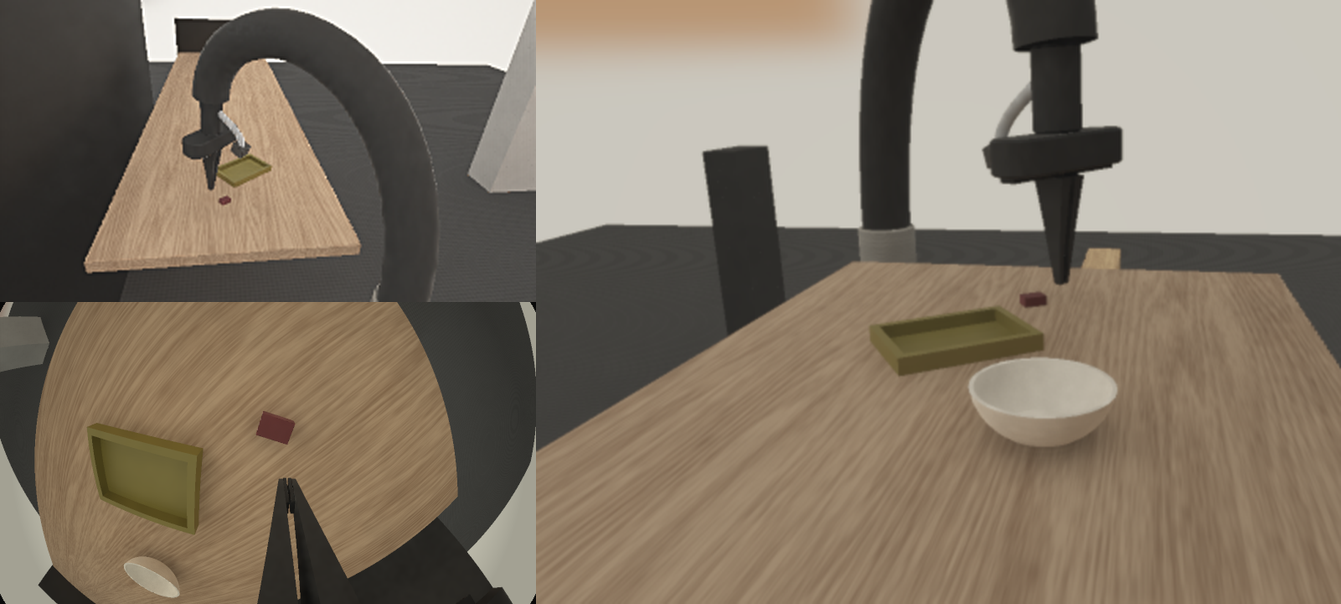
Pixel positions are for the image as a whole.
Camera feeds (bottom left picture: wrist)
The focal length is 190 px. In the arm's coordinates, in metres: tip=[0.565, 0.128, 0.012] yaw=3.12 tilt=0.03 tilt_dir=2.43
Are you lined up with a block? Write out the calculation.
Block: pixel (275, 428)
Spot straight below the gripper: (284, 465)
Gap right in the picture ≈ -0.009 m
Gap up in the picture ≈ 0.036 m
Picture right, in the arm's axes = (cos(yaw), sin(yaw)) = (cos(3.12), sin(3.12)) = (-1.000, 0.022)
Picture up, in the arm's axes = (-sin(yaw), cos(yaw)) = (-0.022, -1.000)
Move = gap right × picture right + gap up × picture up = -0.009 × (-1.000, 0.022) + 0.036 × (-0.022, -1.000) = (0.008, -0.036) m
Goal = tip + move = (0.565, 0.128) + (0.008, -0.036) = (0.573, 0.092) m
Length of the move = √(0.008² + (-0.036)²) = 0.037 m
Lined up (within 0.02 m)? 0.037 ≥ 0.02, so no
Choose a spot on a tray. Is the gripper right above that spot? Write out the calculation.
Tray: pixel (147, 475)
Spot straight below the gripper: (284, 465)
Gap right in the picture ≈ -0.134 m
Gap up in the picture ≈ -0.012 m
Picture right, in the arm's axes = (cos(yaw), sin(yaw)) = (cos(3.12), sin(3.12)) = (-1.000, 0.022)
Picture up, in the arm's axes = (-sin(yaw), cos(yaw)) = (-0.022, -1.000)
Move = gap right × picture right + gap up × picture up = -0.134 × (-1.000, 0.022) + (-0.012) × (-0.022, -1.000) = (0.134, 0.009) m
Goal = tip + move = (0.565, 0.128) + (0.134, 0.009) = (0.699, 0.137) m
Length of the move = √(0.134² + 0.009²) = 0.134 m
Lined up (within 0.02 m)? 0.134 ≥ 0.02, so no
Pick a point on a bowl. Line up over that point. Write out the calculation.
Bowl: pixel (151, 578)
Spot straight below the gripper: (284, 465)
Gap right in the picture ≈ -0.211 m
Gap up in the picture ≈ -0.215 m
Picture right, in the arm's axes = (cos(yaw), sin(yaw)) = (cos(3.12), sin(3.12)) = (-1.000, 0.022)
Picture up, in the arm's axes = (-sin(yaw), cos(yaw)) = (-0.022, -1.000)
Move = gap right × picture right + gap up × picture up = -0.211 × (-1.000, 0.022) + (-0.215) × (-0.022, -1.000) = (0.216, 0.210) m
Goal = tip + move = (0.565, 0.128) + (0.216, 0.210) = (0.781, 0.338) m
Length of the move = √(0.216² + 0.210²) = 0.301 m
Already lined up (within 0.02 m)? 0.301 ≥ 0.02, so no
